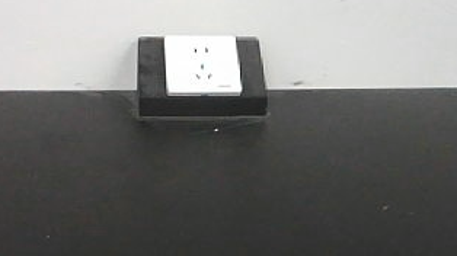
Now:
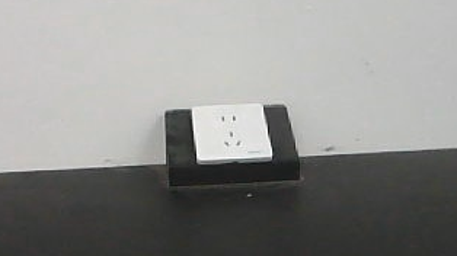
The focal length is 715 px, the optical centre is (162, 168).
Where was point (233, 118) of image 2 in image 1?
[205, 50]
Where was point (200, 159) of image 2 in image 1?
[170, 90]
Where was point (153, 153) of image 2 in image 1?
[124, 78]
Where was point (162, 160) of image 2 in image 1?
[132, 87]
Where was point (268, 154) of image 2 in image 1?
[237, 89]
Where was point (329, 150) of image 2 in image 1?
[297, 84]
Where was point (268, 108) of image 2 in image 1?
[240, 40]
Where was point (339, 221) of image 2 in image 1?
[300, 163]
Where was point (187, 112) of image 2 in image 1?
[159, 41]
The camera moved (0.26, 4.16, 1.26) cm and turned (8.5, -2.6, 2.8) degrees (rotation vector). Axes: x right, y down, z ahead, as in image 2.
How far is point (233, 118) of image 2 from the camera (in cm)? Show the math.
Same point in image 1: (205, 50)
Lens distortion: small
Corrected for the turn = (205, 50) rotated by (-8.5, 2.6, -2.8) degrees = (234, 154)
Disparity in y = 154 - 118 = 36 px
Pixels from centre = 154 - 168 = -14 px
Depth = (focal length * move down - pixels from centre * move ahead) / disparity = (715 * 4.16 - (-14) * 1.26) / 36 = (2974.4 - (-17.64)) / 36 = 2992.04 / 36 = 83.1 cm
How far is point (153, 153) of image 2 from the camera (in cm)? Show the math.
Same point in image 1: (124, 78)
Lens distortion: small
Corrected for the turn = (124, 78) rotated by (-8.5, 2.6, -2.8) degrees = (155, 186)
Disparity in y = 186 - 153 = 33 px
Pixels from centre = 186 - 168 = 18 px
Depth = (focal length * move down - pixels from centre * move ahead) / disparity = (715 * 4.16 - 18 * 1.26) / 33 = (2974.4 - 22.68) / 33 = 2951.72 / 33 = 89.4 cm
